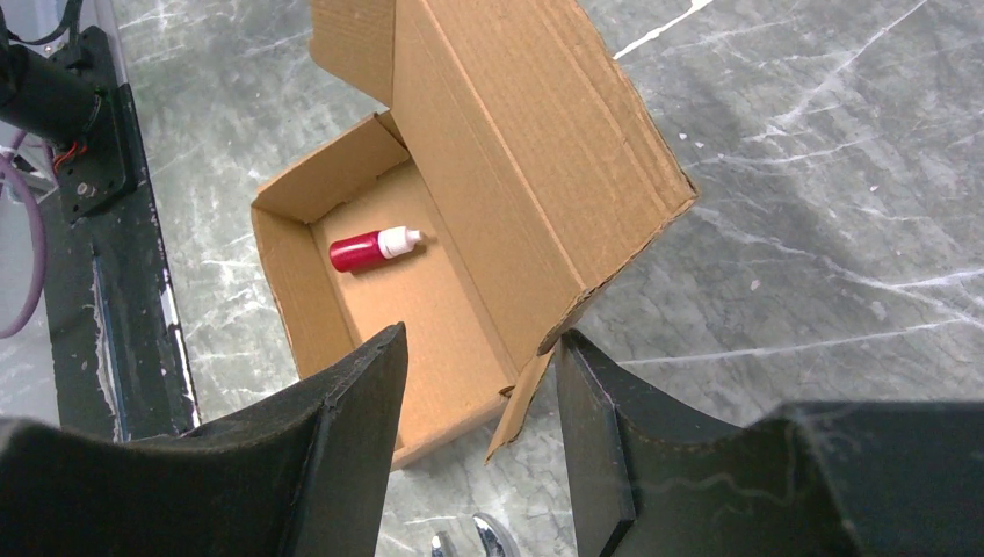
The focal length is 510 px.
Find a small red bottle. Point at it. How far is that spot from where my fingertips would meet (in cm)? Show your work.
Where the fingertips would meet: at (481, 339), depth ≈ 14.9 cm
Small red bottle: at (363, 250), depth ≈ 30.9 cm
Forward = object depth − fingertip depth = 30.9 − 14.9 = 16.0 cm
Right of the fingertips ≈ -7.8 cm
Down from the fingertips ≈ -3.5 cm
Distance = √(forward² + right² + down²) = √(16.0² + (-7.8)² + (-3.5)²) = 18.1 cm
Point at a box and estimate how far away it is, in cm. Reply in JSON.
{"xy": [514, 159], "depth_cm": 16.9}
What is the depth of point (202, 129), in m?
0.411
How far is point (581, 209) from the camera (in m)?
0.145
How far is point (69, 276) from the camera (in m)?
0.410
